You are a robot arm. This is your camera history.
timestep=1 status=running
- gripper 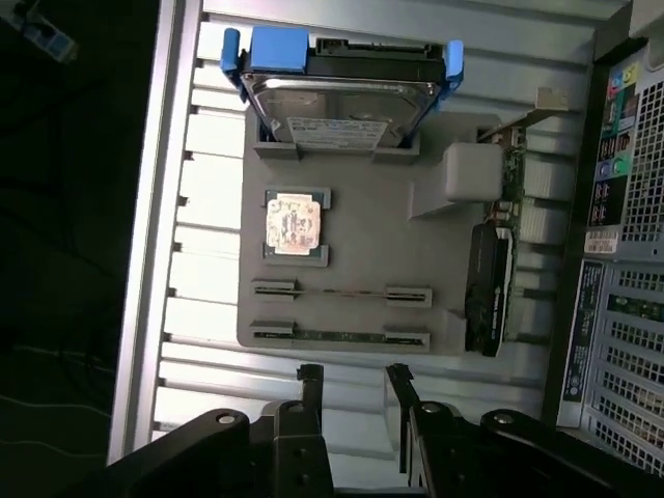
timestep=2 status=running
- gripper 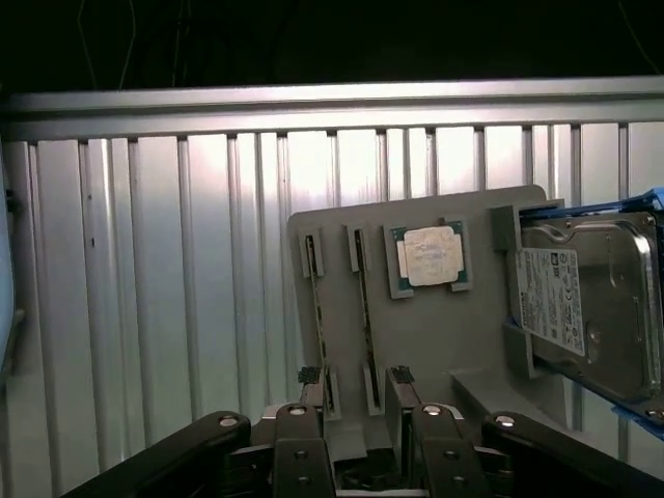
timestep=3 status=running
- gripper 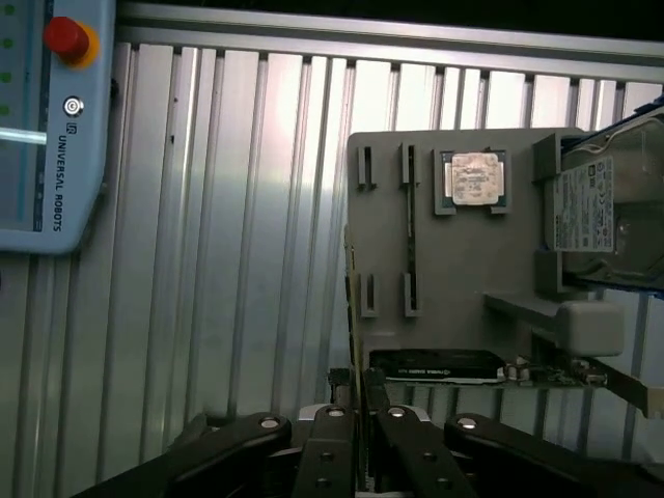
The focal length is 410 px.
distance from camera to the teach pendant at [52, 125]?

0.335 m

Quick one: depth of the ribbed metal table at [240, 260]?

0.370 m

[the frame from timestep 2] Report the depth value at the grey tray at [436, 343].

0.325 m

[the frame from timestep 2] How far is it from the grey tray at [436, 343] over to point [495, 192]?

0.130 m

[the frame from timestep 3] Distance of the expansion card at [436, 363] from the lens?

0.290 m

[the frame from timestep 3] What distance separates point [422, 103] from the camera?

0.365 m

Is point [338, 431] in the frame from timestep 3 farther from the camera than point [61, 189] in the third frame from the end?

no

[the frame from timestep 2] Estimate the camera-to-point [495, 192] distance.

0.325 m

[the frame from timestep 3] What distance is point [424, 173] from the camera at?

0.352 m

